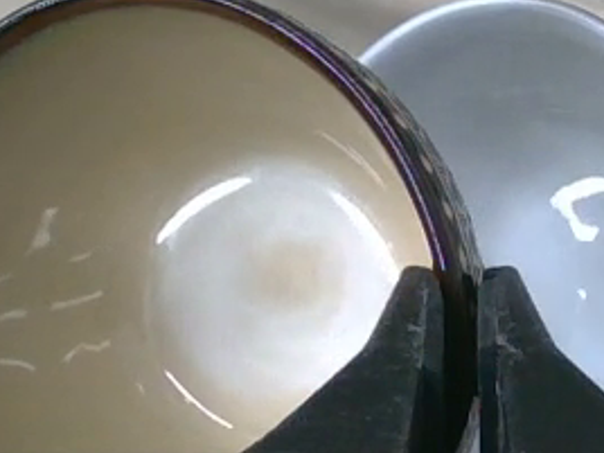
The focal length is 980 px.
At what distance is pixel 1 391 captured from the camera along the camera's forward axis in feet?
0.610

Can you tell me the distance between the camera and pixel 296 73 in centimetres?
15.7

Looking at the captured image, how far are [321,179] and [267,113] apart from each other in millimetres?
15

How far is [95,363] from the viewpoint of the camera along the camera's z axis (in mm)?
189

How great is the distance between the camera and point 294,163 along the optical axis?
17.3 centimetres

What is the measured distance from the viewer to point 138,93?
172 mm

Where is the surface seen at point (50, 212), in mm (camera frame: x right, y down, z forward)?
(-43, -3, 184)

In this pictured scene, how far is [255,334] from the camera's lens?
0.597ft

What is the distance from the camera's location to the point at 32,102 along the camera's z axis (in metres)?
0.176

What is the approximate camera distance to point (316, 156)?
0.169m

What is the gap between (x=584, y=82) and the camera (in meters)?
0.213

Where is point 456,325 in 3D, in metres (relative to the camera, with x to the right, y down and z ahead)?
(0.018, 0.012, 0.115)

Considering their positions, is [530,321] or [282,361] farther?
[282,361]

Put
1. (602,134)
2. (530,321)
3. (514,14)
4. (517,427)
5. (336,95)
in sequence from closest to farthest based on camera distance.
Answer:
(517,427), (530,321), (336,95), (514,14), (602,134)

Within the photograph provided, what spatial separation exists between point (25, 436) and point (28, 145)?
0.051 m

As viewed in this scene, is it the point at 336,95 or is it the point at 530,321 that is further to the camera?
the point at 336,95

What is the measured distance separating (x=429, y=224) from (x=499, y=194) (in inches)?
5.12

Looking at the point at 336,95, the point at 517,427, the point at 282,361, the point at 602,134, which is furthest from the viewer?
the point at 602,134

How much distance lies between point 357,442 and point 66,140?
0.111 metres

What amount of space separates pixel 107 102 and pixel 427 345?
0.288 ft

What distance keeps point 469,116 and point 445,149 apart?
0.041 feet

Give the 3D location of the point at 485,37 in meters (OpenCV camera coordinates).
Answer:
(0.041, -0.042, 0.214)

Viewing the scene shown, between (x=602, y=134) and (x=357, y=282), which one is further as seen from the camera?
(x=602, y=134)
